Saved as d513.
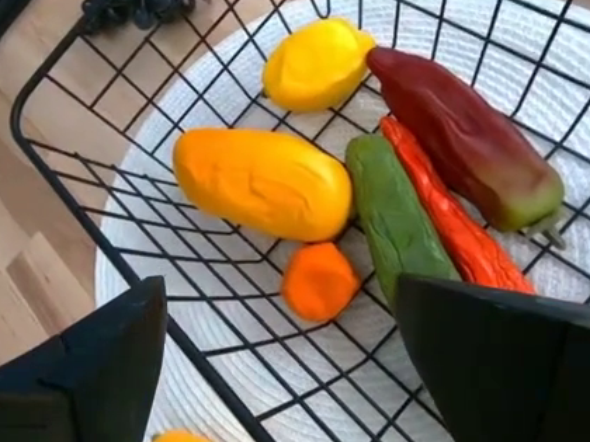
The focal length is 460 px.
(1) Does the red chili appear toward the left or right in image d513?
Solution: right
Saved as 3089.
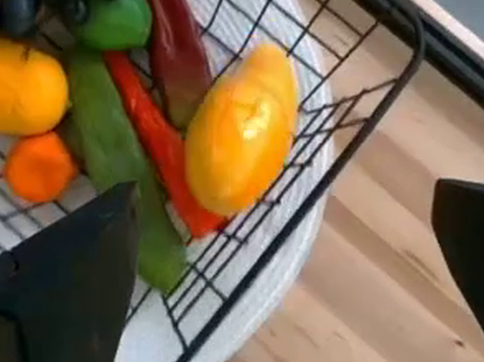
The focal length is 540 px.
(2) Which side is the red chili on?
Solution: left
